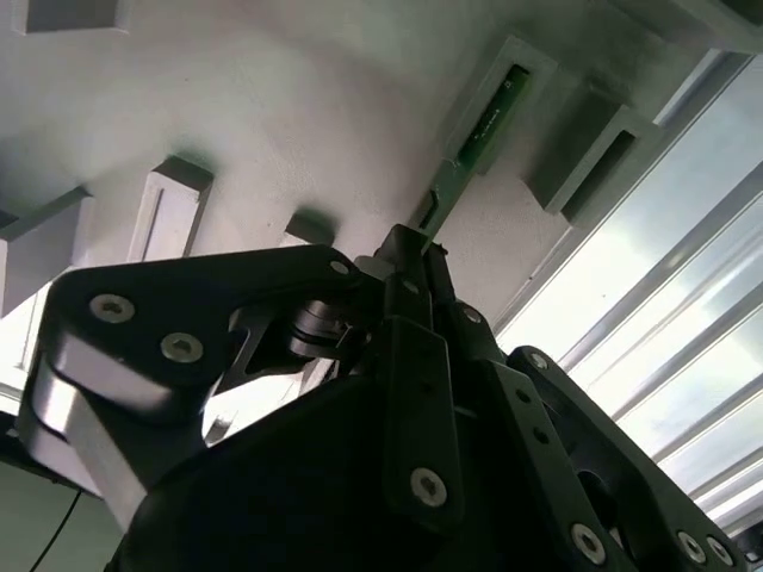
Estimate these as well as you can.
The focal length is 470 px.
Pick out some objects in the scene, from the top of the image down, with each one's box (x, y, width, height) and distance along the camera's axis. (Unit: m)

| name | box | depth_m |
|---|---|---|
| gray plastic block | [526, 89, 131, 130] | 0.129 |
| gray plastic block | [128, 156, 87, 106] | 0.156 |
| gray plastic block | [0, 188, 89, 129] | 0.153 |
| gray plastic block | [279, 210, 56, 37] | 0.169 |

